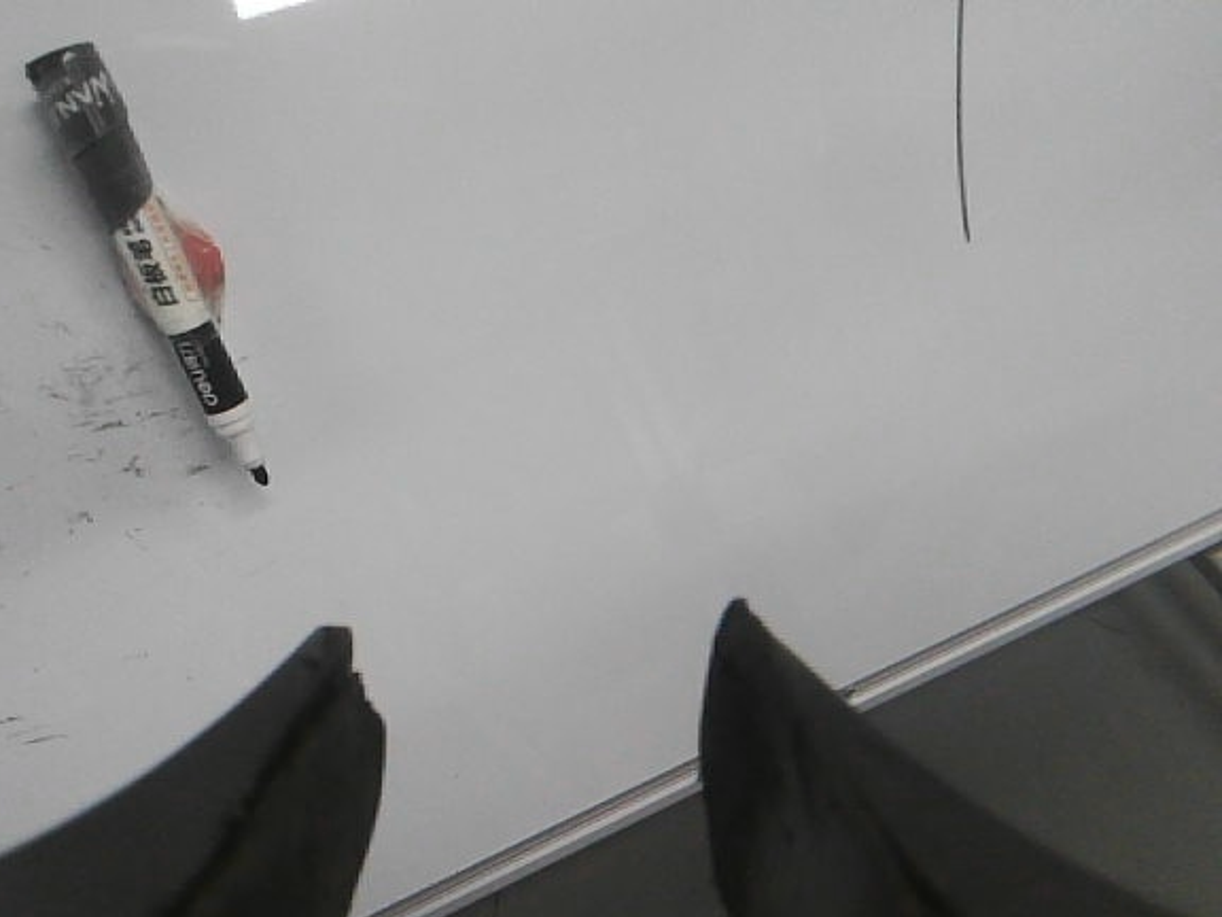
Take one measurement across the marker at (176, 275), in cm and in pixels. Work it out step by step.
True size ~ 12.9 cm
Opposite edges: (67, 46), (262, 454)
Apparent size = sqrt((262 - 67)**2 + (454 - 46)**2) = 452 px
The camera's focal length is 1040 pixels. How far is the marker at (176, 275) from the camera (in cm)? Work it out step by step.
Distance = focal length * true size / apparent size = 1040 * 12.9 / 452 = 29.7 cm
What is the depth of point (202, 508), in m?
0.36
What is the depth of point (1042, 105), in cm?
40.4
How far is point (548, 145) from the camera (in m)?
0.35
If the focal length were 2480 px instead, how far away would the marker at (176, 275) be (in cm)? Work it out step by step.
Distance = focal length * true size / apparent size = 2480 * 12.9 / 452 = 70.8 cm
